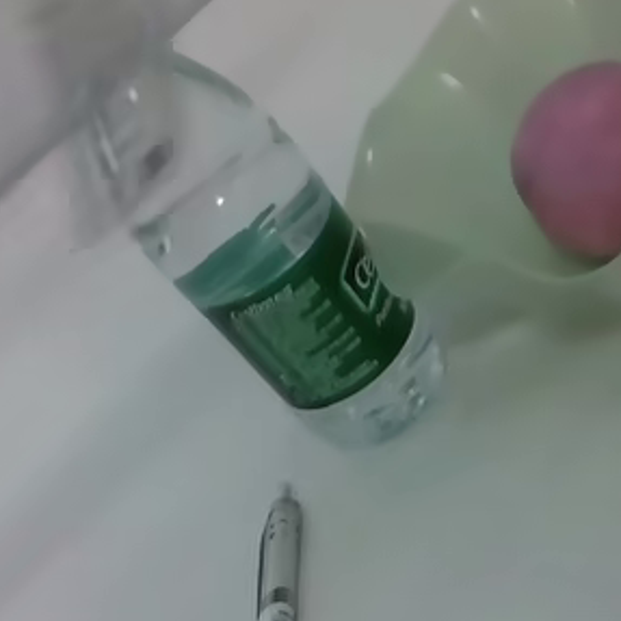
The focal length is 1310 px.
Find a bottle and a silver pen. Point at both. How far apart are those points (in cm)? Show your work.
Bottle: at (236, 219), depth ~ 40.8 cm
Silver pen: at (280, 550), depth ~ 45.6 cm
Difference in the image plane ~ 10.5 cm
Depth difference = 45.6 - 40.8 = 4.8 cm
Total distance = sqrt(difference in the image plane**2 + depth difference**2) = sqrt(10.5**2 + 4.8**2) = 11.5 cm
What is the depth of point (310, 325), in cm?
43.1
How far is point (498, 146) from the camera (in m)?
0.520
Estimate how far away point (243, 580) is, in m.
0.469
